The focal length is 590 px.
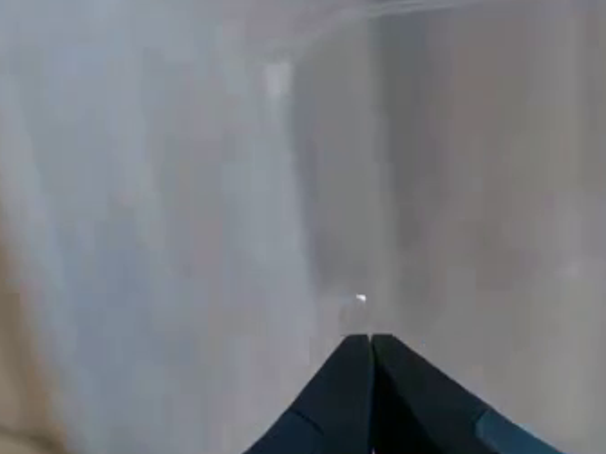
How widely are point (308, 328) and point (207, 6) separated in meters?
0.073

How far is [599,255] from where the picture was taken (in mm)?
131

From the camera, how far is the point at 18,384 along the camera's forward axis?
139mm

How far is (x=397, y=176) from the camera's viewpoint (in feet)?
0.422

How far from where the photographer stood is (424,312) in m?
0.136

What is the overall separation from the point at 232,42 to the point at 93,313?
0.068m

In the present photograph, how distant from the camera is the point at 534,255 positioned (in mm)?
131

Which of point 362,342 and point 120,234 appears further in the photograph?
point 120,234

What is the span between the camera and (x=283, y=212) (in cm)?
13.1

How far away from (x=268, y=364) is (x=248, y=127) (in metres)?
0.055

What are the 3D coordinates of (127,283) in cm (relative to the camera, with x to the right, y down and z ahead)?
(-4.0, 1.3, 13.4)

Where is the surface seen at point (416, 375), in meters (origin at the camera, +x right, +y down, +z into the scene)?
(0.017, 0.022, 0.085)

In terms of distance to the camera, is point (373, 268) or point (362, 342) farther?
point (373, 268)

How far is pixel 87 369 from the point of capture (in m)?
0.138

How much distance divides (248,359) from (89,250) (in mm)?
44

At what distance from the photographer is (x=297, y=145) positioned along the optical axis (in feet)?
0.417

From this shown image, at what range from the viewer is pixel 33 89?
125 millimetres

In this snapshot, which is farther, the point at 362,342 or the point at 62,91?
the point at 62,91

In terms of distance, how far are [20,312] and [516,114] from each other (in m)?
0.119

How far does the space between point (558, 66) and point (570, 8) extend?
1.1 centimetres

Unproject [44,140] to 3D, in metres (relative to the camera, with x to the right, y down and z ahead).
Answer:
(-0.055, -0.018, 0.127)
